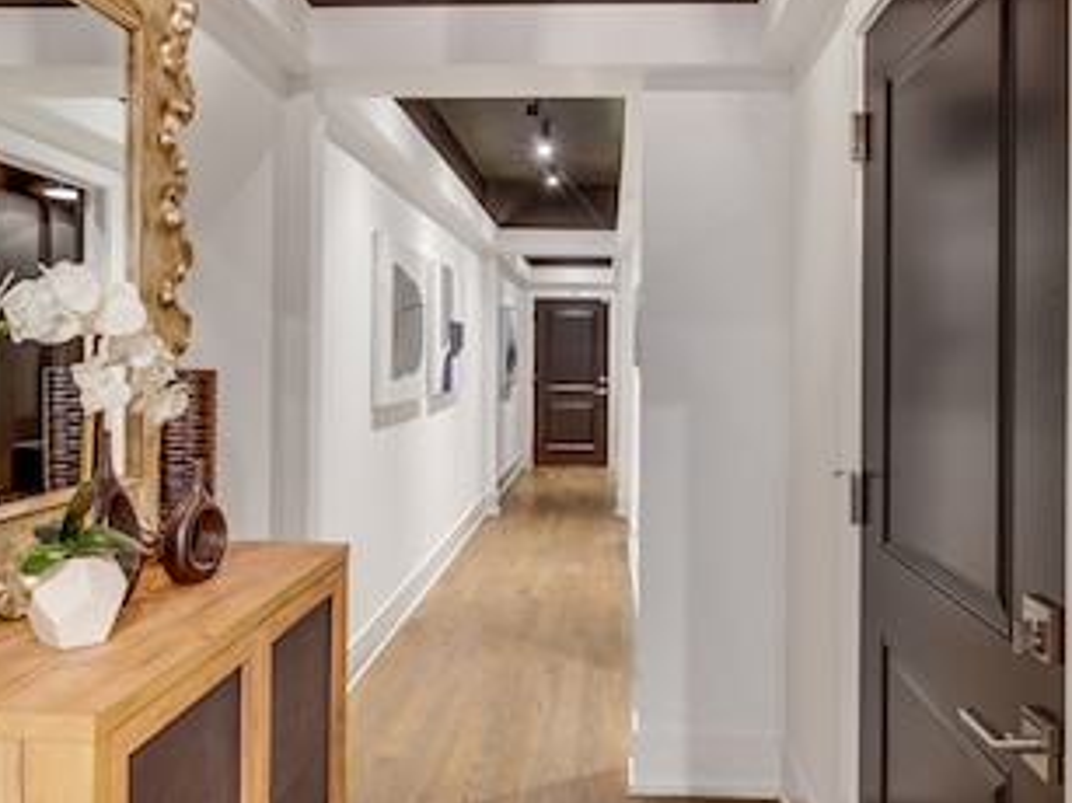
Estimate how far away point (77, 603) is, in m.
1.435
